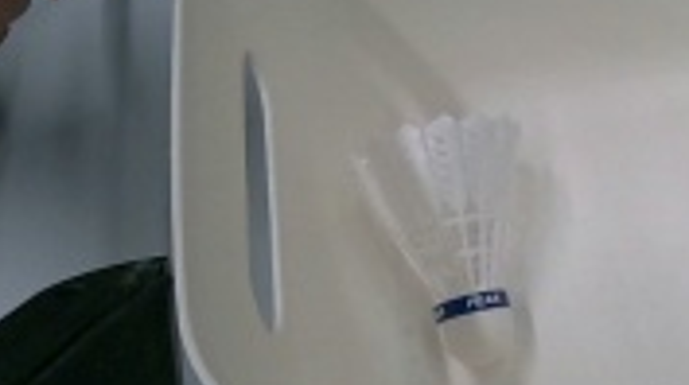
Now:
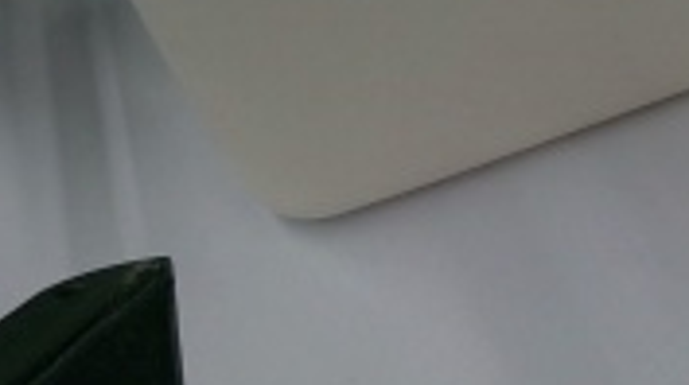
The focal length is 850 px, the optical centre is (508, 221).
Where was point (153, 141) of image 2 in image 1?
hidden
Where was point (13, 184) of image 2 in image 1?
hidden
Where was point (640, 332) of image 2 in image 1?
out of view
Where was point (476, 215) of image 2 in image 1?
out of view
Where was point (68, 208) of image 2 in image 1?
out of view
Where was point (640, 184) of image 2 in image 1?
out of view
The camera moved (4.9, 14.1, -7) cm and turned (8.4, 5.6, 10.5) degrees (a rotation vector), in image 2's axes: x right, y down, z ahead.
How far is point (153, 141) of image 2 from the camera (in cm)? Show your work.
In image 1: hidden, so can't triangulate
Depth by eye ≈ 35.9 cm
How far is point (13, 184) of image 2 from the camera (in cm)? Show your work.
In image 1: hidden, so can't triangulate
Depth by eye ≈ 35.0 cm
